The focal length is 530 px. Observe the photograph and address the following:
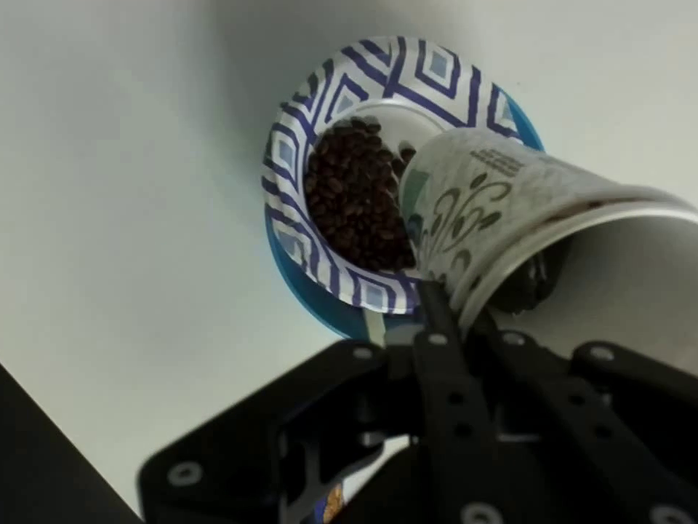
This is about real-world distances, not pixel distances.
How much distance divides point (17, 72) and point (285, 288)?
8.94 inches

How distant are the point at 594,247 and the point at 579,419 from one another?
0.422 ft

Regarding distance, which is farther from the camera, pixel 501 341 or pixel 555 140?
pixel 555 140

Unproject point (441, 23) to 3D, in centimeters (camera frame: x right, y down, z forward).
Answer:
(6.5, -16.8, 37.8)

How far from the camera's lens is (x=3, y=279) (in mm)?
360

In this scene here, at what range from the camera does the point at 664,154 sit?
403 millimetres

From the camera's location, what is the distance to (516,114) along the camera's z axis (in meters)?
0.323

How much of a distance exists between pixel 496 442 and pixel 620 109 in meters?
0.383

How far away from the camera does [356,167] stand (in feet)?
1.036

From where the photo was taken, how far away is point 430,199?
211 mm

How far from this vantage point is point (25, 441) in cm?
37.0

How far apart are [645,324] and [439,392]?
11.6 cm

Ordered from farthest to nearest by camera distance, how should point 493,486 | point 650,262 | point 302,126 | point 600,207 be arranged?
1. point 302,126
2. point 650,262
3. point 600,207
4. point 493,486

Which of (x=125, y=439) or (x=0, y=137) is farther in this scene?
(x=125, y=439)

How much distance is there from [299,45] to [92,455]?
32.3 cm

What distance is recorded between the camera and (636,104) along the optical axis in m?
0.398

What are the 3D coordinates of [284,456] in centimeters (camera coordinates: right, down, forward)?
(-1.2, 3.5, 9.5)

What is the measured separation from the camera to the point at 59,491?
37.5 centimetres

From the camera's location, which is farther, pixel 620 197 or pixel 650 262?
pixel 650 262

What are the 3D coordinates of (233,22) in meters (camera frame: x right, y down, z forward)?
(-0.078, -0.163, 0.363)

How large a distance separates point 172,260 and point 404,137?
0.180m

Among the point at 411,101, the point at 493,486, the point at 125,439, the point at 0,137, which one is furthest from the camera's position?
the point at 125,439

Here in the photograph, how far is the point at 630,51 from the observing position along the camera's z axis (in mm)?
395
